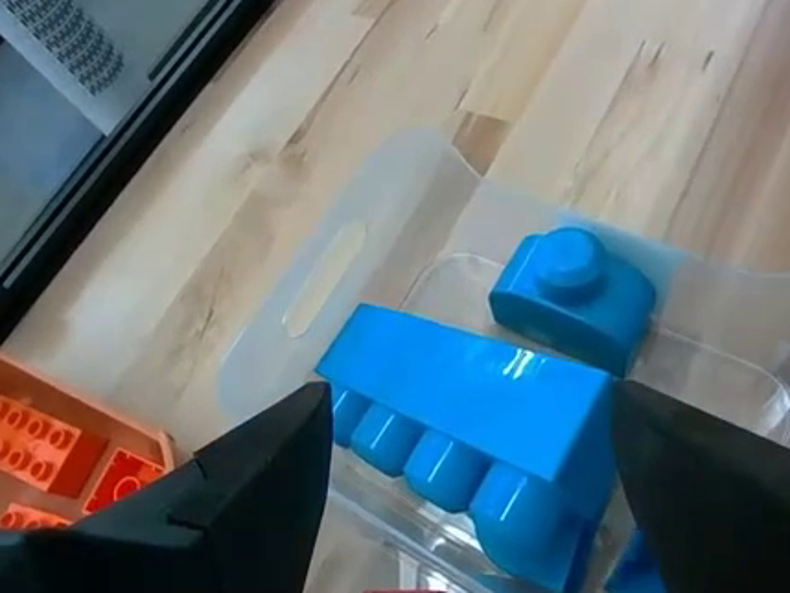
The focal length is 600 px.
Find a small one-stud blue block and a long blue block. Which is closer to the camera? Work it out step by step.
Small one-stud blue block: at (571, 299), depth ≈ 22.9 cm
Long blue block: at (464, 422), depth ≈ 19.6 cm
Comparison: 19.6 < 22.9
Answer: long blue block
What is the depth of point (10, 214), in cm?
177.3
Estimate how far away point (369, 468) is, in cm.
27.0
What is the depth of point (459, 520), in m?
0.248
